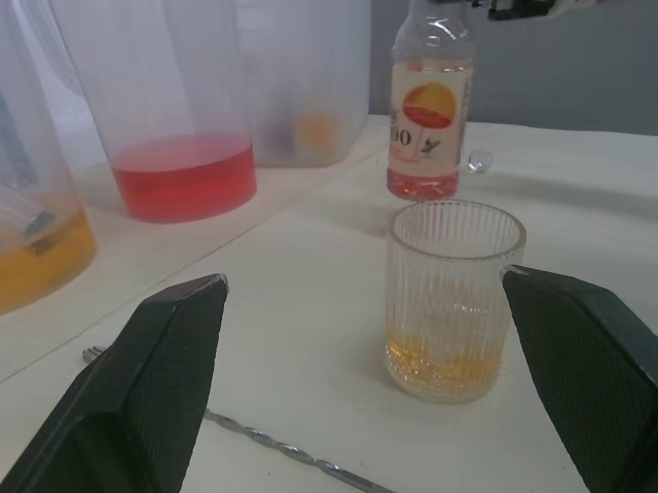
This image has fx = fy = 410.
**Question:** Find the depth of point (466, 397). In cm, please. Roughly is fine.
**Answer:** 22 centimetres.

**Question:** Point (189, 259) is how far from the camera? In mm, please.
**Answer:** 394 millimetres.

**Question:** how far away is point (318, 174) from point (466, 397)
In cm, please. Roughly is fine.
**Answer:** 40 centimetres.

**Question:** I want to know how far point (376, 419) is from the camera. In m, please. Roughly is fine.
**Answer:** 0.22 metres.

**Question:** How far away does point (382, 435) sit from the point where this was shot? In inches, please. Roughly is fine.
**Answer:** 8 inches.

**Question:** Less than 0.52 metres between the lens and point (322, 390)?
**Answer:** Yes.

